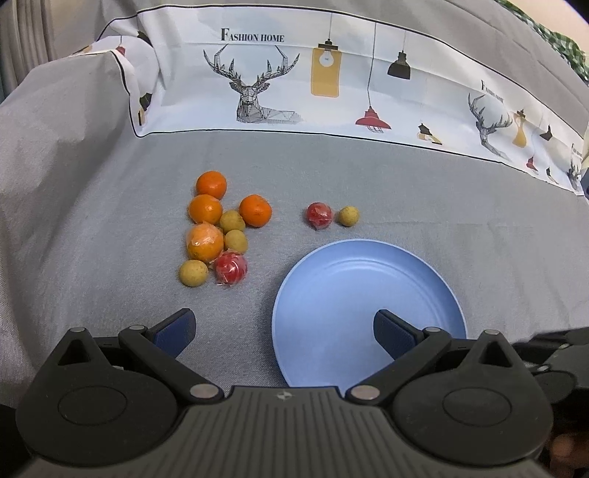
the spot at pixel (416, 353) observed depth (inches) = 3
camera range to the spot at pixel (409, 139) (inches) = 20
the spot at pixel (71, 204) camera distance (inches) = 10
